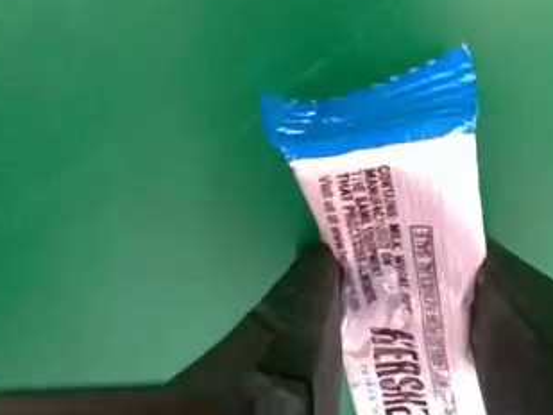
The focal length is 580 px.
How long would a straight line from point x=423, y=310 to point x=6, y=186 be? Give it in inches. About 3 in.
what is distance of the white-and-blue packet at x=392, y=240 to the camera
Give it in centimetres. That's 9 cm.
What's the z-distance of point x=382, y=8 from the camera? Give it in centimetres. It's roughly 9 cm from the lens.
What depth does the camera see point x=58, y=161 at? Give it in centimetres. The depth is 10 cm.
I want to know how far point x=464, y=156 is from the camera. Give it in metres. Close to 0.09 m.
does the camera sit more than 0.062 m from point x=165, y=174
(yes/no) Yes
